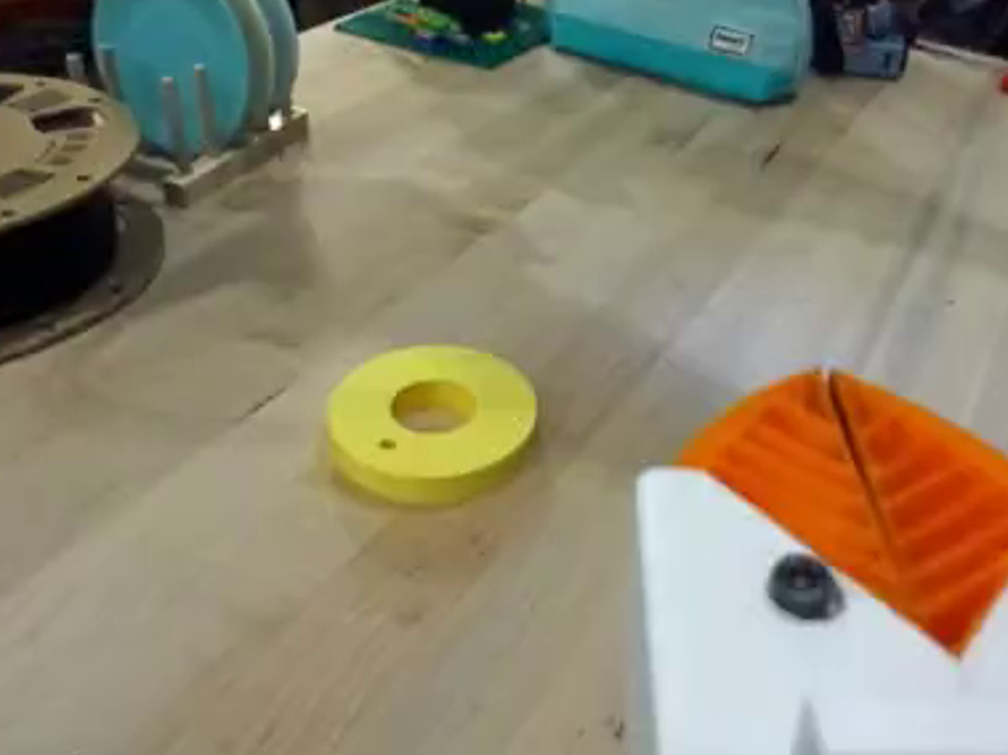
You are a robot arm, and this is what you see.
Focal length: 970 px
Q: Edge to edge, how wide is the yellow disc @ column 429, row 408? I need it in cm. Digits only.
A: 8.5
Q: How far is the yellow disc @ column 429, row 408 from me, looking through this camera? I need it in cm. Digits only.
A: 43.2
